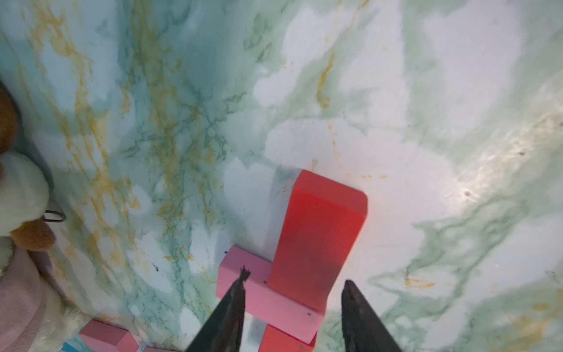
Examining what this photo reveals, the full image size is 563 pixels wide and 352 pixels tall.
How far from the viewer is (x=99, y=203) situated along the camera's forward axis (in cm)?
16.1

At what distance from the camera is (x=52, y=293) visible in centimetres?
24.8

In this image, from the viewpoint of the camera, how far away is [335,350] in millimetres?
145

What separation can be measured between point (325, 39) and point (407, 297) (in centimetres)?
11.8

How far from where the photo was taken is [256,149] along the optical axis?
0.101 m

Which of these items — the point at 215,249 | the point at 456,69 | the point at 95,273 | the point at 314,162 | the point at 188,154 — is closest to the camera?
the point at 456,69

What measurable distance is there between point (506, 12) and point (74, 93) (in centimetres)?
18.8

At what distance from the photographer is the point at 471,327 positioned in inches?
4.15

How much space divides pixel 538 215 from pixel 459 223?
24mm

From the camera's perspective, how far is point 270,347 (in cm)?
13.7

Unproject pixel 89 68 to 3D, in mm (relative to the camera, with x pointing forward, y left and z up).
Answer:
(113, 97, 51)

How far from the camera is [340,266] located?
92 millimetres

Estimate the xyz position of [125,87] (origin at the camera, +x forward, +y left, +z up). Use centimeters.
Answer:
(11.1, 7.8, 4.1)

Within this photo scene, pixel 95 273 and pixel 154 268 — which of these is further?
pixel 95 273

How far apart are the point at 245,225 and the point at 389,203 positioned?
2.88 inches

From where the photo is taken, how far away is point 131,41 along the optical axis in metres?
0.098

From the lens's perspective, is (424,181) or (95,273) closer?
(424,181)

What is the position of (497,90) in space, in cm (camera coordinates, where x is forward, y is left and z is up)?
(6.5, -6.8, 2.5)

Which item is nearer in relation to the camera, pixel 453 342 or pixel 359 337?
pixel 359 337

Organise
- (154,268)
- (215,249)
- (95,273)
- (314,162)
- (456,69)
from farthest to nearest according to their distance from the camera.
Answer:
(95,273) → (154,268) → (215,249) → (314,162) → (456,69)

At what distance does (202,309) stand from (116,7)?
0.183m

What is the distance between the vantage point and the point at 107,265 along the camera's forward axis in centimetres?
19.6

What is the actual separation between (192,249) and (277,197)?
0.254ft
